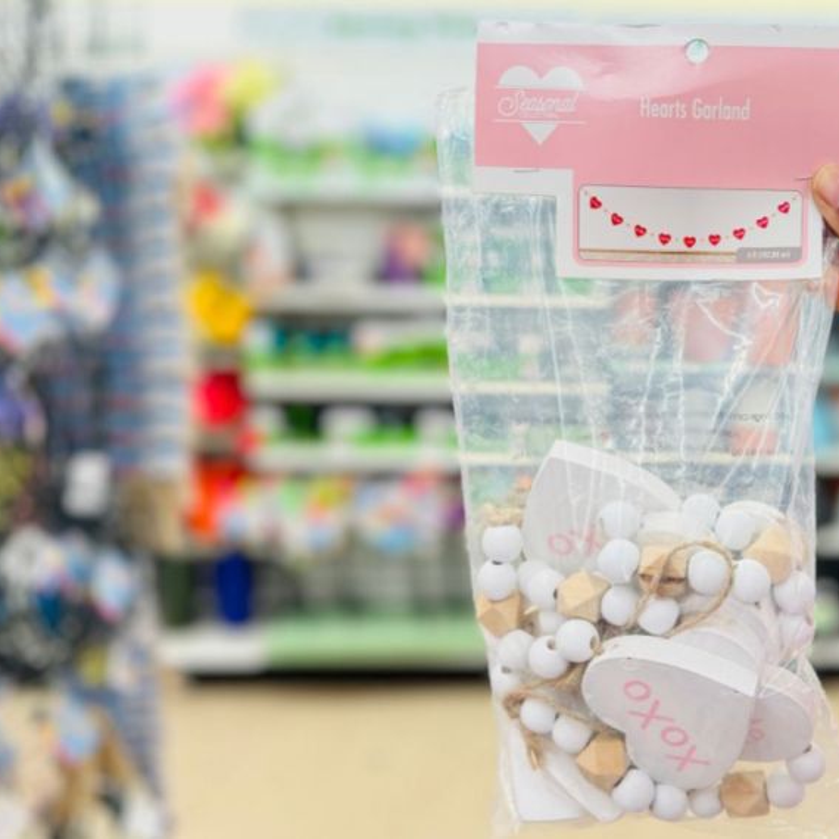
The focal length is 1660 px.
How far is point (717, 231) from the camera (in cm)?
59.2
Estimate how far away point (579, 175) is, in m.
0.585
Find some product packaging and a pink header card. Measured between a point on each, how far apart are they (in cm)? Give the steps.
Product packaging: at (657, 406), depth ~ 61.1 cm
Pink header card: at (691, 139), depth ~ 58.2 cm
Difference across the image ~ 9.4 cm
Depth difference = 61.1 - 58.2 = 2.9 cm
Distance = sqrt(difference across the image**2 + depth difference**2) = sqrt(9.4**2 + 2.9**2) = 9.8 cm
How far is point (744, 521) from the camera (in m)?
0.584
